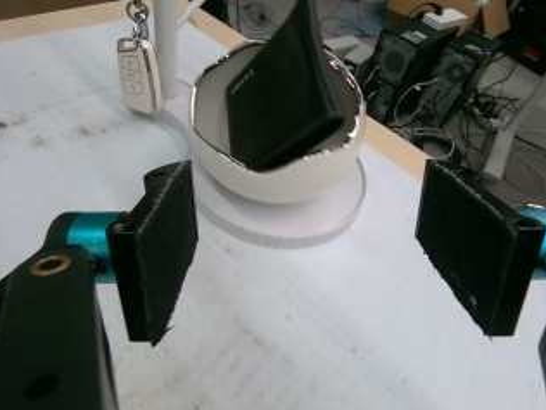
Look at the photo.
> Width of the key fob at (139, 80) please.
3.5 centimeters or so.
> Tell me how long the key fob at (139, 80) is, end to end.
I'd say 6.5 centimeters.
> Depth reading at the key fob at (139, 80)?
That's 33.6 centimeters.
